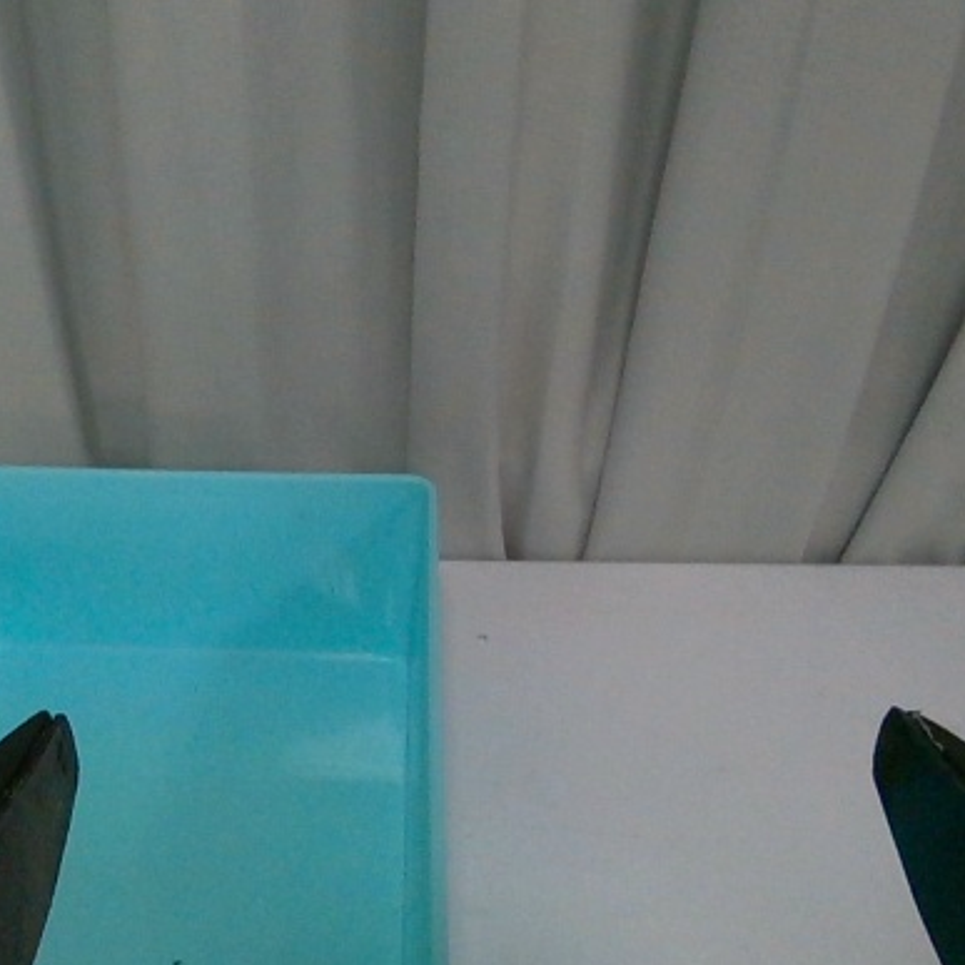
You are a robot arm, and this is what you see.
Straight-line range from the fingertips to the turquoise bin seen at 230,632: 409 millimetres.
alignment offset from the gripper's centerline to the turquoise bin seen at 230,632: Left 79 millimetres, down 234 millimetres.
